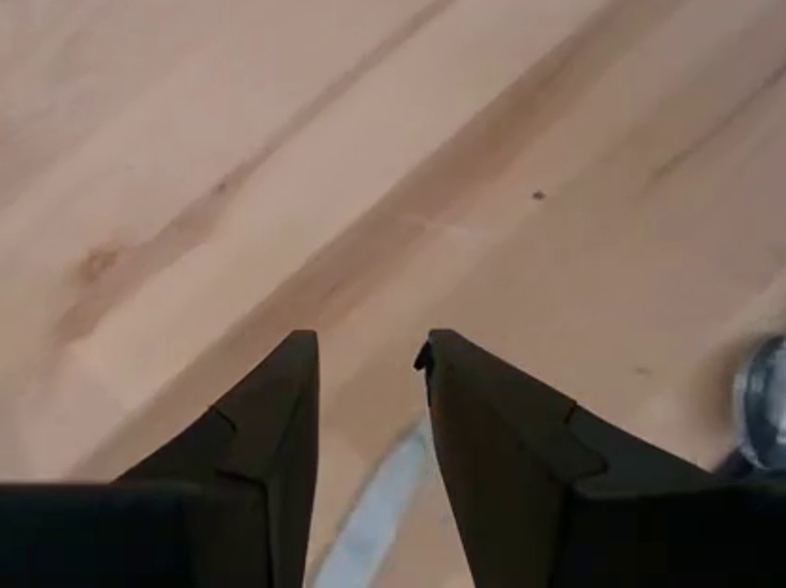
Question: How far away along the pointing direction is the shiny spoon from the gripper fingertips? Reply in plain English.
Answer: The gripper's remaining advance to be level with the shiny spoon is 12.6 cm.

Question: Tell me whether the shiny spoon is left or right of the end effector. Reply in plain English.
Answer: Relative to the end effector, the shiny spoon falls on the right.

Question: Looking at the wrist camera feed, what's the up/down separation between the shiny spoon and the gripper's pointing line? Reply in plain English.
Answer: Looking through the wrist camera, the vertical separation between the gripper's forward line and the shiny spoon is 8.3 cm down.

